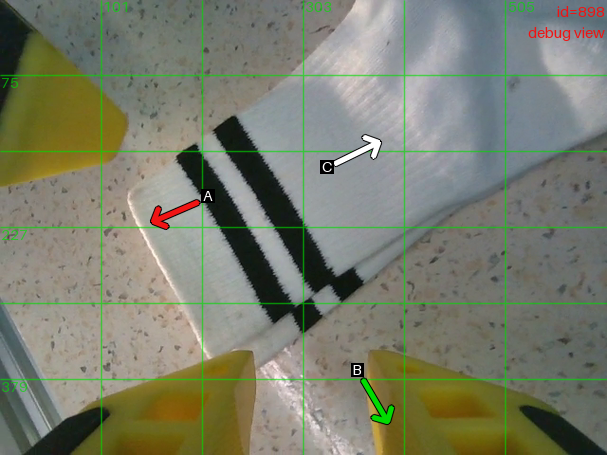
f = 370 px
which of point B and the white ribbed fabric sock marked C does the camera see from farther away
The white ribbed fabric sock marked C
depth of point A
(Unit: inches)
5.9in
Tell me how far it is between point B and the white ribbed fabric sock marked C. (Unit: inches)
3.4in
